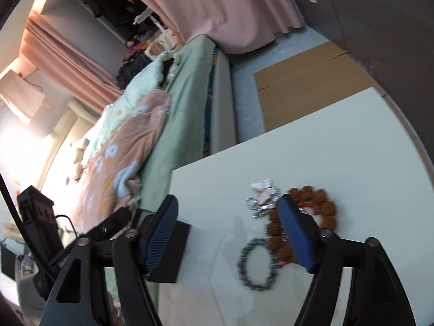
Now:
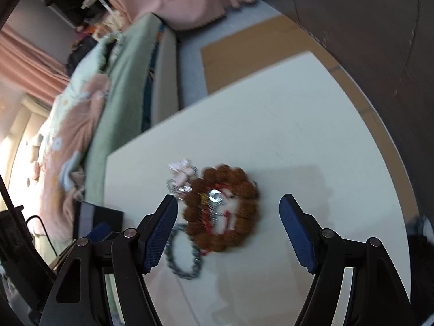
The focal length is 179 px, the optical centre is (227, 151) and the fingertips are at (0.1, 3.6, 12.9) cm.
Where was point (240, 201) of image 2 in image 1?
[323, 217]
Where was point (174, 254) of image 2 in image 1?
[247, 267]
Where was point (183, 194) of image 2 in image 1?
[265, 210]
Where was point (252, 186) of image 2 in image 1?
[333, 204]
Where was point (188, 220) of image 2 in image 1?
[271, 234]
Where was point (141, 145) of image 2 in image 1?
[215, 162]
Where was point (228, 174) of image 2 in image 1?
[311, 194]
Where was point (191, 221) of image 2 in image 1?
[274, 235]
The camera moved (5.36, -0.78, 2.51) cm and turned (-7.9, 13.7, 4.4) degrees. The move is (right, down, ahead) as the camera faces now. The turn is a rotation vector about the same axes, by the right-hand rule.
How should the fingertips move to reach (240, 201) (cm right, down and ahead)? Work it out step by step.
In image 1: (323, 217)
Lens distortion: too large to triangulate
Estimated depth ≈ 16.3 cm
Right of the camera ≈ 1.3 cm
Down from the camera ≈ 4.7 cm
Offset = (right, down, depth) - fingertips = (1.3, 4.7, 16.3) - (0.1, 3.6, 12.9) = (1.2, 1.1, 3.4) cm
Is that point where the fingertips would close? no
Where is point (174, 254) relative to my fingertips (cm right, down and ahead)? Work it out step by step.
In image 1: (247, 267)
Lens distortion: too large to triangulate
Estimated depth ≈ 18.7 cm
Right of the camera ≈ -6.5 cm
Down from the camera ≈ 12.7 cm
Offset = (right, down, depth) - fingertips = (-6.5, 12.7, 18.7) - (0.1, 3.6, 12.9) = (-6.6, 9.1, 5.8) cm
Is that point where the fingertips would close? no
